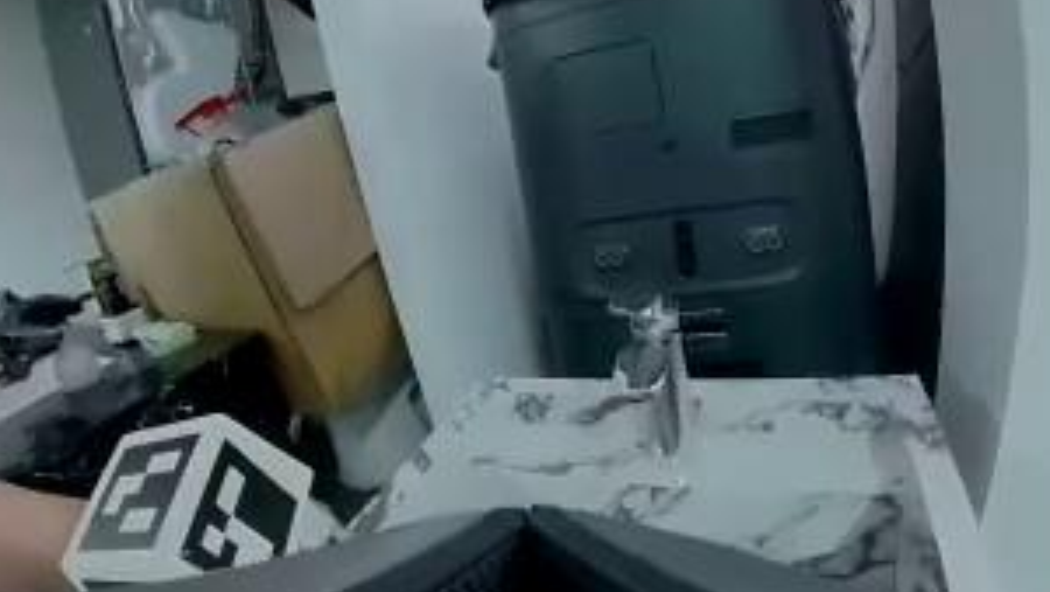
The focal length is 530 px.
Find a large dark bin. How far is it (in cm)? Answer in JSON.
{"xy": [684, 138], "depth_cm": 71.9}
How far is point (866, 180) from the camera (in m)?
0.73
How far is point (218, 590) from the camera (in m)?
0.07
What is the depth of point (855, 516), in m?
0.37
